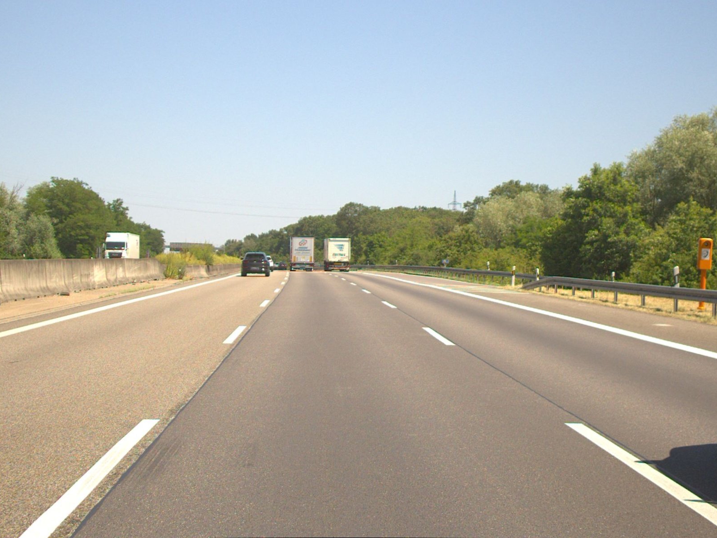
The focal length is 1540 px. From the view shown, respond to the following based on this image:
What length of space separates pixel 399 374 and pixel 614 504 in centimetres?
953

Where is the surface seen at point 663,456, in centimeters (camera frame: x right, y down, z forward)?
(227, 139, 1150)

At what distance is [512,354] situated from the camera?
22.5m

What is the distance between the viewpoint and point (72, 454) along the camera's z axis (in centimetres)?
1109

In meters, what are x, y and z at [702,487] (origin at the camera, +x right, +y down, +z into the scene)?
(2.23, 1.40, 10.00)

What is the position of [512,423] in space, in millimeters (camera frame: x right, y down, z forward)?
(1384, 1371, 13793)

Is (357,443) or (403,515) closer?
(403,515)

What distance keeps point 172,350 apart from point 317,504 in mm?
13510

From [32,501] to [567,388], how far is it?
9.09m

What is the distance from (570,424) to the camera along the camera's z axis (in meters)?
13.6

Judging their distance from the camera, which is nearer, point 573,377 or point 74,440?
point 74,440

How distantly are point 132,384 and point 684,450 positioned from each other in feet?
23.0

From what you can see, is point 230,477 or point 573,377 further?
point 573,377

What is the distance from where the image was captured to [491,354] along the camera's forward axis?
2244 centimetres

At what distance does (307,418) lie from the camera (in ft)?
45.2

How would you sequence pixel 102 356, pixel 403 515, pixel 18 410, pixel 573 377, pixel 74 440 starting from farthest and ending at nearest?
pixel 102 356, pixel 573 377, pixel 18 410, pixel 74 440, pixel 403 515

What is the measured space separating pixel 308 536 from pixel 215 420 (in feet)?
17.7

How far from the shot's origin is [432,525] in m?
8.47

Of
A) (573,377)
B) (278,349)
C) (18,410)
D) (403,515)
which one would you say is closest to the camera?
(403,515)

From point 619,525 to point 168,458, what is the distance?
3.69 meters

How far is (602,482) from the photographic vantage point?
10.2 m

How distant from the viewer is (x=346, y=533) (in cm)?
821

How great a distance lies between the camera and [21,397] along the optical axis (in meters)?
15.1
